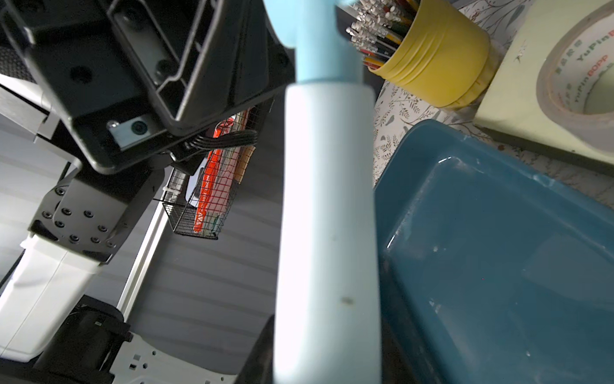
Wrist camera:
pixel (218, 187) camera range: 56 centimeters
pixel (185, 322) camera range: 77 centimeters
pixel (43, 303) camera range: 27 centimeters
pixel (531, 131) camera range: 26 centimeters
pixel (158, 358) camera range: 41 centimeters
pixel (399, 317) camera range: 39 centimeters
